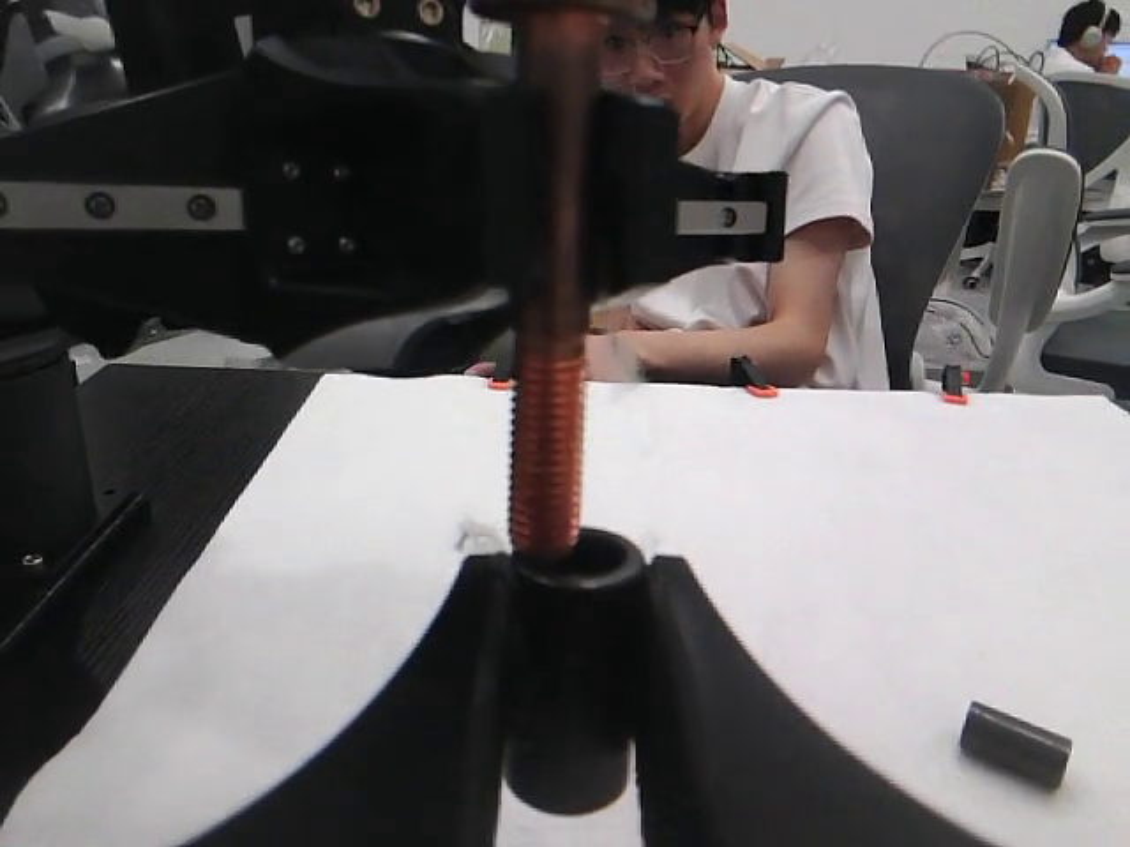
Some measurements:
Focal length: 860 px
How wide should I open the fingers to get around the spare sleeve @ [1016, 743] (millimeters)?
19 mm.
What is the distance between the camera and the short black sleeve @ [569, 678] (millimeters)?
99 mm.
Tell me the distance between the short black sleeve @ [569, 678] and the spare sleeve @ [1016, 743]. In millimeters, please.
266 mm.
